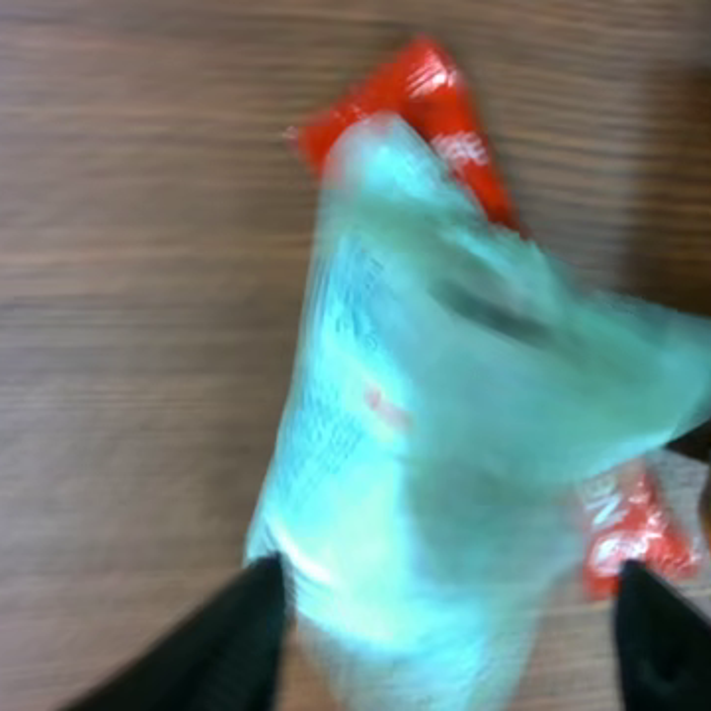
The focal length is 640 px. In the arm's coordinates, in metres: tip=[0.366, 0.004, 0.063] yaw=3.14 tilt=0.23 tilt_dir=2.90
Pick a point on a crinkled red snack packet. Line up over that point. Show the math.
Crinkled red snack packet: at (413, 87)
Going straight down, the gripper lands at: (384, 360)
Gap right in the picture ≈ 0.008 m
Gap up in the picture ≈ 0.062 m
Picture right, in the arm's axes = (cos(yaw), sin(yaw)) = (cos(3.14), sin(3.14)) = (-1.000, 0.002)
Picture up, in the arm's axes = (-sin(yaw), cos(yaw)) = (-0.002, -1.000)
Move = gap right · picture right + gap up · picture up = 0.008 · (-1.000, 0.002) + 0.062 · (-0.002, -1.000) = (-0.008, -0.062) m
New position = tip + move = (0.366, 0.004) + (-0.008, -0.062) = (0.358, -0.058) m
Distance to move = √((-0.008)² + (-0.062)²) = 0.063 m
Lined up to begin with (within 0.02 m)? 0.063 ≥ 0.02, so no
